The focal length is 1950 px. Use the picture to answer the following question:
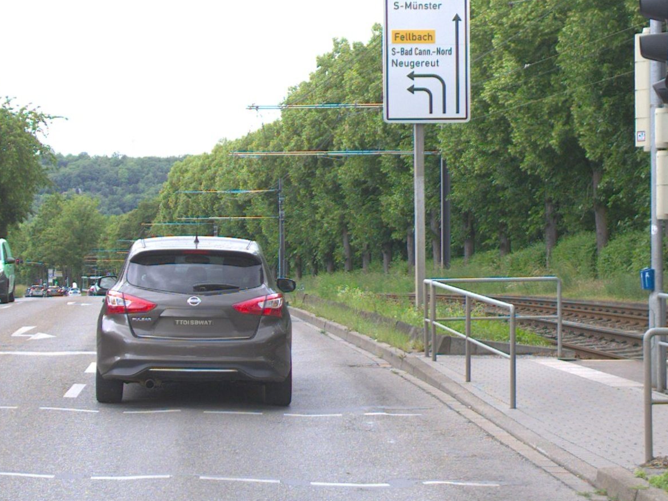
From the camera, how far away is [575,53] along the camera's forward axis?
6251cm

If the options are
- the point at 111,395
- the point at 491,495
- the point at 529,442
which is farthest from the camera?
the point at 111,395

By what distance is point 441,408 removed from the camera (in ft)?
58.3

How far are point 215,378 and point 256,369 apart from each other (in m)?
0.36

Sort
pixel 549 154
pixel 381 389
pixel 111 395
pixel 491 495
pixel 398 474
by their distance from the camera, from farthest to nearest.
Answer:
pixel 549 154 > pixel 381 389 > pixel 111 395 > pixel 398 474 > pixel 491 495

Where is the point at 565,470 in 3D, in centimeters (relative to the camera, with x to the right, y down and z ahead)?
(160, 151, 1358)

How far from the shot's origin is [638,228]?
64.6m

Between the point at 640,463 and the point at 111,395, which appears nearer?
the point at 640,463

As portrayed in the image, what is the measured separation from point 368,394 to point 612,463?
225 inches

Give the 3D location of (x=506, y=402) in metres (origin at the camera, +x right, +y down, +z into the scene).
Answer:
(1.58, 1.38, 17.92)

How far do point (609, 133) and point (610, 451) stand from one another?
44.3 metres

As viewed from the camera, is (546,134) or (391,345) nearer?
(391,345)

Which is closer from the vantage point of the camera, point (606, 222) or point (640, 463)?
point (640, 463)

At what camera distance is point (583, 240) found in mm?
67471

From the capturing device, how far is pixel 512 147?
69526mm

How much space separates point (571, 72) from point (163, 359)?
1868 inches

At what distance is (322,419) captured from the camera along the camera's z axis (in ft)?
55.2

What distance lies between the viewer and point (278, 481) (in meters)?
12.6

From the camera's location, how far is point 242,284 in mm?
16872

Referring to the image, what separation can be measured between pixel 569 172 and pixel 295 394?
52932 mm

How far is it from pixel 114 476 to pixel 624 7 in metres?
43.5

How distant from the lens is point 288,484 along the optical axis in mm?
12429

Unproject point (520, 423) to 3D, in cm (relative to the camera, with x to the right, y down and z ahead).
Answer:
(156, 143, 1636)
